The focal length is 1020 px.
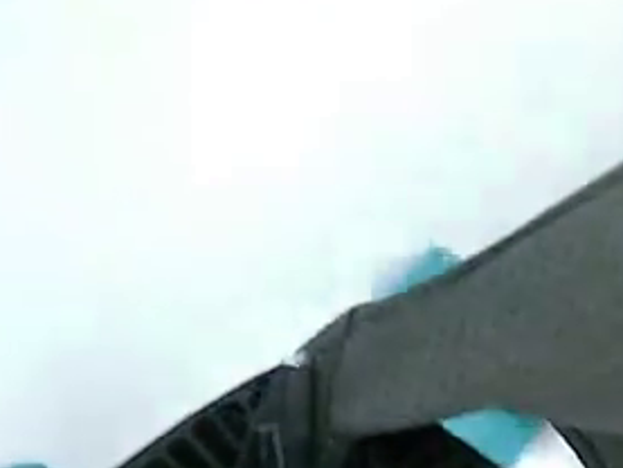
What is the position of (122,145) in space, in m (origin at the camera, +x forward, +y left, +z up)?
(0.367, 0.067, 0.032)

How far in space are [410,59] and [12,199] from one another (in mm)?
158

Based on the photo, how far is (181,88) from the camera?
361mm

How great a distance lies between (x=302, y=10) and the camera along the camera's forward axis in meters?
0.347

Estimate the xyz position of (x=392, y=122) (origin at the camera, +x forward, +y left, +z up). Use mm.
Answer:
(329, -26, 36)

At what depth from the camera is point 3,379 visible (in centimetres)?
37.2

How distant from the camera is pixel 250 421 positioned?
4.70 inches

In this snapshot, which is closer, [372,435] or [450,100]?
[372,435]

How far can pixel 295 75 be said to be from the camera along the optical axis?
0.344m

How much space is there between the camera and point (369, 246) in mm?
325

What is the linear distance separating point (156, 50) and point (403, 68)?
9.4 cm

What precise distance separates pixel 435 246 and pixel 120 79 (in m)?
0.134

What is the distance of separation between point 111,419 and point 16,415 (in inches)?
1.56

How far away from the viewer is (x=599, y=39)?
30.5 centimetres

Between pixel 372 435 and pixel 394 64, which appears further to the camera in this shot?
pixel 394 64

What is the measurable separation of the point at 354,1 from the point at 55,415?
0.578 ft

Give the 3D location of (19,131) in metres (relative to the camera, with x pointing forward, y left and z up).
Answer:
(0.386, 0.109, 0.038)

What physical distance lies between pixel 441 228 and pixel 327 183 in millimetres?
42

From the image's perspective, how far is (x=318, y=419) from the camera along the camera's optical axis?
0.123 m

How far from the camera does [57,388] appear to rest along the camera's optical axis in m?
0.363

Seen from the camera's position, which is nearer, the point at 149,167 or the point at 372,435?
the point at 372,435
